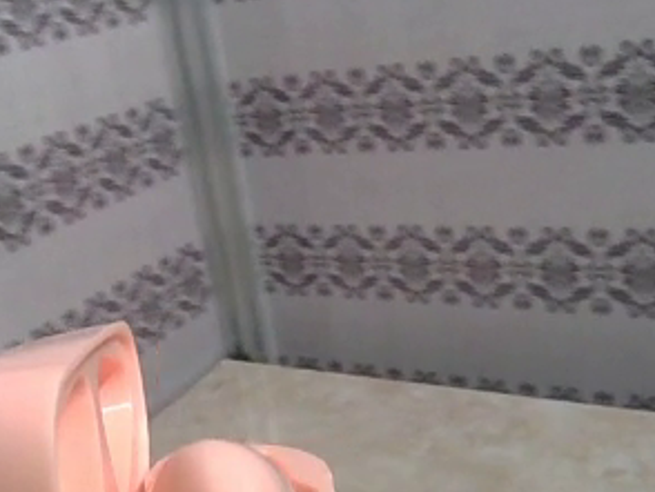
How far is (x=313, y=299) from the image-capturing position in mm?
809

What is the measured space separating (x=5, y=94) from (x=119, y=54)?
0.124 metres

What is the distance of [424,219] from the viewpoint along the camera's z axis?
28.69 inches

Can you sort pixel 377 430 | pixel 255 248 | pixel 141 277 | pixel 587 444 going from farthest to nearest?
pixel 255 248, pixel 141 277, pixel 377 430, pixel 587 444

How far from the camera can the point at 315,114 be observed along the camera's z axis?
0.742 metres

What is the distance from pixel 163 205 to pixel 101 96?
0.375 ft

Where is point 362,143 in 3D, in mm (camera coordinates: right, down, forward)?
(27, -83, 731)

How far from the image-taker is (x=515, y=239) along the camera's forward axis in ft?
2.285

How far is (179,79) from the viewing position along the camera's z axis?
763 mm

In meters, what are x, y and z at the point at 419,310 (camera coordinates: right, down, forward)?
(0.077, 0.056, 0.758)

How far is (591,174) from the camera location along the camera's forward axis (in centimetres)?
65.1

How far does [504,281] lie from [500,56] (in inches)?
6.90

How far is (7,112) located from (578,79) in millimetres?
401

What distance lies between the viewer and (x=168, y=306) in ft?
2.522

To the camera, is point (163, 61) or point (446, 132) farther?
point (163, 61)

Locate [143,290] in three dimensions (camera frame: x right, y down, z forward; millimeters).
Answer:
(-158, 38, 741)

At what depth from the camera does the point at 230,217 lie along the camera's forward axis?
0.802 metres

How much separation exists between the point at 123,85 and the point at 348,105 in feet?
0.605

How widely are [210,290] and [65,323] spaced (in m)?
0.185

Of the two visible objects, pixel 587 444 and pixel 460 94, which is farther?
pixel 460 94

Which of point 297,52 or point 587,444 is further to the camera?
point 297,52

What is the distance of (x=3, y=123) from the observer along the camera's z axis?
607 millimetres

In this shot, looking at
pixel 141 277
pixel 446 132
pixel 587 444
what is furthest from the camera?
pixel 141 277
